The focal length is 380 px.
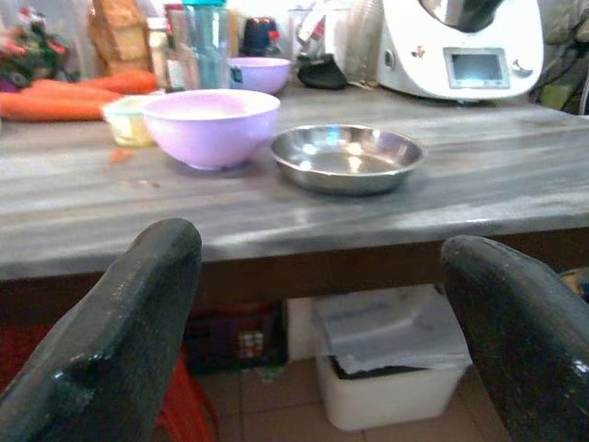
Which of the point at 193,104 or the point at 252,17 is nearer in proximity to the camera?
the point at 193,104

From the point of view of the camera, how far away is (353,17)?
0.831 metres

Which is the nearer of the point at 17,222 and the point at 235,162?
the point at 17,222

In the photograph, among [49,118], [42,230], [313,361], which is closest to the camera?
[42,230]

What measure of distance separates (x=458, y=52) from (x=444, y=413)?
813mm

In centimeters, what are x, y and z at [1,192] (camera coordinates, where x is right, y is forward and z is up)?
(-27.7, 34.8, 2.7)

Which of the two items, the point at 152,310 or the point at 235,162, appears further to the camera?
the point at 235,162

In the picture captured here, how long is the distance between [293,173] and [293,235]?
8.1cm

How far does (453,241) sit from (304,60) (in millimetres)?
815

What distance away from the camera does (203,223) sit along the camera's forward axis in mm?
303

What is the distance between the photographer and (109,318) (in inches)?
2.39

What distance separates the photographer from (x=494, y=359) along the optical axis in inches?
3.06

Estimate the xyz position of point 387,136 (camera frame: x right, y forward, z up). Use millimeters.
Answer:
(102, 420, 95)

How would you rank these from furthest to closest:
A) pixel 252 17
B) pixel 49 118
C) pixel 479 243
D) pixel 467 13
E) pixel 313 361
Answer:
1. pixel 313 361
2. pixel 252 17
3. pixel 467 13
4. pixel 49 118
5. pixel 479 243

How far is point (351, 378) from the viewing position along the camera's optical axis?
77.3cm

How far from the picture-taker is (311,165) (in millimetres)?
403

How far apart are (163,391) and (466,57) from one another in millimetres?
772

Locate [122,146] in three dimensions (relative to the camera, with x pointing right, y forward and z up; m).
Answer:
(-0.218, 0.467, 0.093)

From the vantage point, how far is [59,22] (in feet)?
2.357

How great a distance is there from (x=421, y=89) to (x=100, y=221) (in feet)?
1.935

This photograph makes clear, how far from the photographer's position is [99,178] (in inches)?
14.98

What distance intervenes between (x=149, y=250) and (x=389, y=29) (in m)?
0.746

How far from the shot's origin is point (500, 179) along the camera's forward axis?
0.387 meters
